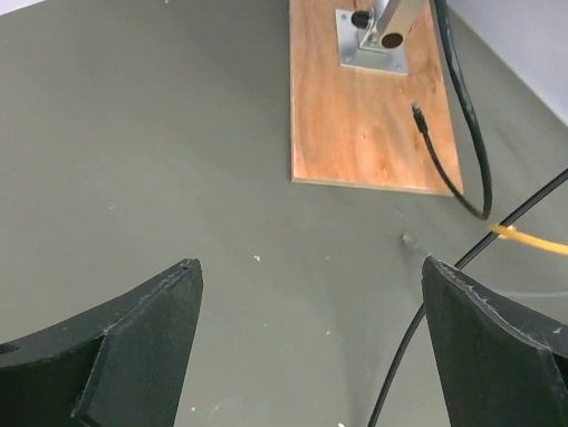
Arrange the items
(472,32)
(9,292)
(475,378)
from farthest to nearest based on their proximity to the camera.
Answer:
1. (472,32)
2. (9,292)
3. (475,378)

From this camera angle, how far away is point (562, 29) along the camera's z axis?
594 millimetres

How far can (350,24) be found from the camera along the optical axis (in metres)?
0.60

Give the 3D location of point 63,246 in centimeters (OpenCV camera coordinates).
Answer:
(-21.4, 3.2, 43.3)

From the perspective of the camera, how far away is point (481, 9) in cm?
66.2

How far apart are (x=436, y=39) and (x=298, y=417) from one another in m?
0.55

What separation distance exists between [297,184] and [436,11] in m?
0.28

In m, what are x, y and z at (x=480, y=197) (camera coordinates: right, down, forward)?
(0.259, -0.021, 0.561)

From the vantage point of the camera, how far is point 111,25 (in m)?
0.54

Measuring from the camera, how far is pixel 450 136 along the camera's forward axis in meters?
0.57

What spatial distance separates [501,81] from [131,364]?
709 millimetres

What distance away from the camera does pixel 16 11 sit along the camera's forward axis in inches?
20.49

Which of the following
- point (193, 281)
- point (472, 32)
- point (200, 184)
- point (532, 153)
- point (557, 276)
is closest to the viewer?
point (193, 281)

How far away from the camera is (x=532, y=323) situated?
0.282 feet

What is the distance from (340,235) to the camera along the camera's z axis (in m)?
0.50

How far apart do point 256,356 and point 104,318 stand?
35.5 cm

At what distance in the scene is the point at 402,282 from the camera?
49.2 centimetres

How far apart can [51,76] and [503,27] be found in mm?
635

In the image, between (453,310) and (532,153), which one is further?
(532,153)

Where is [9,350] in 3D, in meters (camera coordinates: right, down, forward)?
(-0.047, 0.024, 0.077)

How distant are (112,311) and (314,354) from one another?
370 mm

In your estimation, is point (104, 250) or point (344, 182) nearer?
point (104, 250)

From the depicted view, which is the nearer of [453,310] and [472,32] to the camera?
[453,310]
